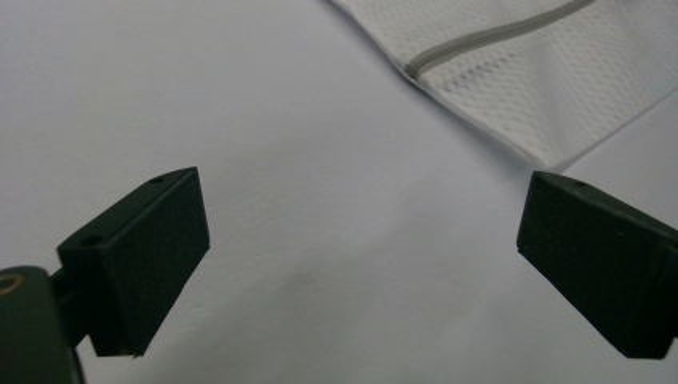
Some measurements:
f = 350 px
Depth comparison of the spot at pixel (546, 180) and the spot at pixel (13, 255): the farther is the spot at pixel (13, 255).
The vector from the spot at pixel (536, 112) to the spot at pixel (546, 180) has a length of 12.8 centimeters.
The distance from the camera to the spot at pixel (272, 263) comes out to 14.6 centimeters.
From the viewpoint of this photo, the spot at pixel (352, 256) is 15.1 centimeters away.
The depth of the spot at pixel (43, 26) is 19.5 centimeters.
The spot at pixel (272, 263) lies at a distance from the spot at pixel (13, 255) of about 10.2 centimeters.
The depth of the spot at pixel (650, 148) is 18.8 centimeters.
